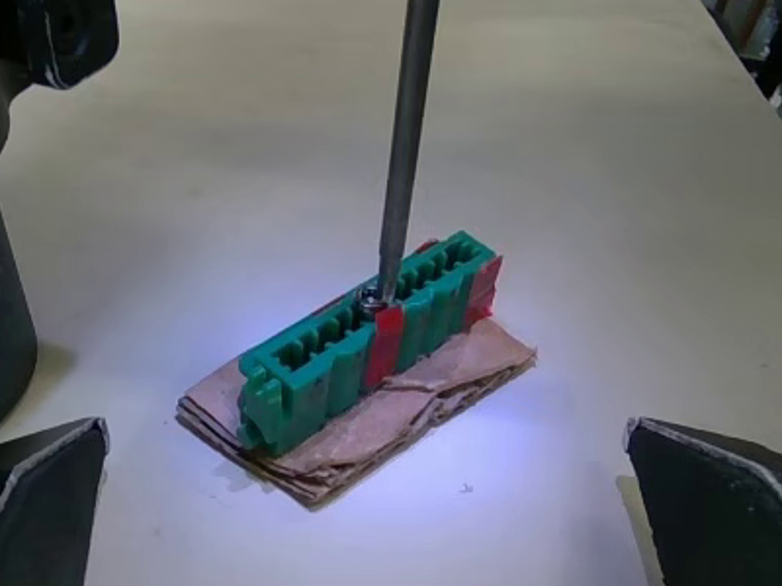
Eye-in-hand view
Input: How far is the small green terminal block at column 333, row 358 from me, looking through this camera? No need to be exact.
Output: 0.10 meters.
